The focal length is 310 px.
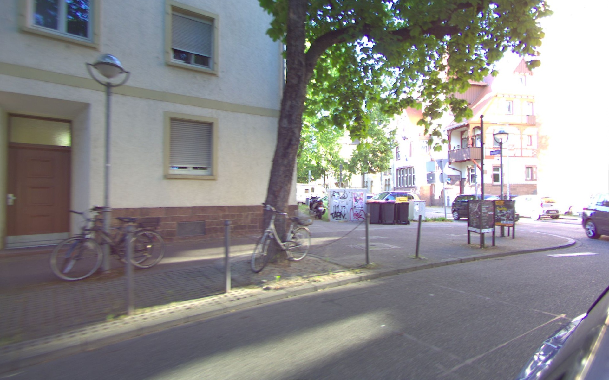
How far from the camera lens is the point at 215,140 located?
9.39 meters

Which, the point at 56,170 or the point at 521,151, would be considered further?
the point at 521,151

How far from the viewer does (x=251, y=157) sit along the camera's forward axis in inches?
393

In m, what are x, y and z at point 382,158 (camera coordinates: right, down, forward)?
(7.37, -2.39, 28.46)

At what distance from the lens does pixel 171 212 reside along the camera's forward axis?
8609 mm

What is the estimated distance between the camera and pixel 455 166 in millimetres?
36797

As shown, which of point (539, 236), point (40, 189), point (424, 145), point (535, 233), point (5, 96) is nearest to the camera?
point (5, 96)

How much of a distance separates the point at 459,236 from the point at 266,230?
708 cm

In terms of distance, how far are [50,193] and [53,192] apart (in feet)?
0.22

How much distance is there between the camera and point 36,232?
297 inches

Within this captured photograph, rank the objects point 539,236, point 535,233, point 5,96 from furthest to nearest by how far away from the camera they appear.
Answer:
point 535,233
point 539,236
point 5,96

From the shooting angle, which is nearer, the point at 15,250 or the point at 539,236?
the point at 15,250

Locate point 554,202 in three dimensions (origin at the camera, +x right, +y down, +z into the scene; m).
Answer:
(15.55, 0.94, 19.29)

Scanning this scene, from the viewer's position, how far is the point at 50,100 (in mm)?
7268

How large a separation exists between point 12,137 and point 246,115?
5963mm

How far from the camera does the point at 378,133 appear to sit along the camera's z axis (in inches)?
1103

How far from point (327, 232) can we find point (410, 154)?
34.6 m

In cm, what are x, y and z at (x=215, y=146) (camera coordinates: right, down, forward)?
(-254, -116, 938)

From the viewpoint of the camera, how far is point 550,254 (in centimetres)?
777

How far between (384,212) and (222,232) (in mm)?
8440

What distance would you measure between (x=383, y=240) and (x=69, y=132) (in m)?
8.89

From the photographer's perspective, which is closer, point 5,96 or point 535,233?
point 5,96

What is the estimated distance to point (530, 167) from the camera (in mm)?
34608
